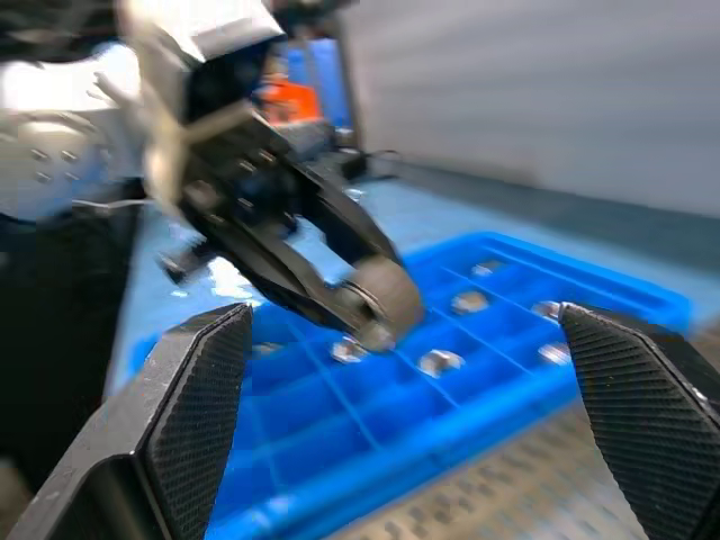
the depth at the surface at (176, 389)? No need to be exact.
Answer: about 7 cm
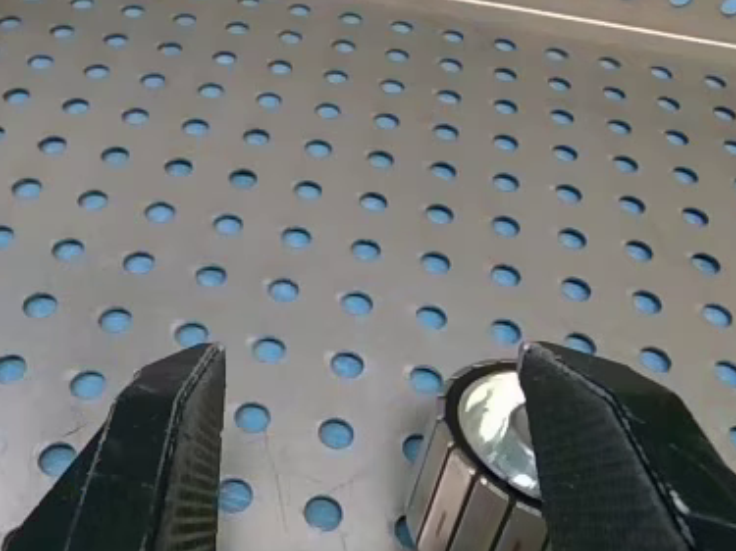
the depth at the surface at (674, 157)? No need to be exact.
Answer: about 21 cm
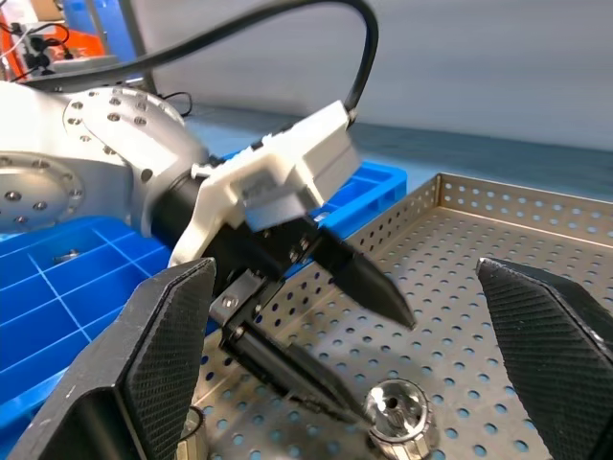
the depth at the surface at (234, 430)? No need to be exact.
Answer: about 21 cm
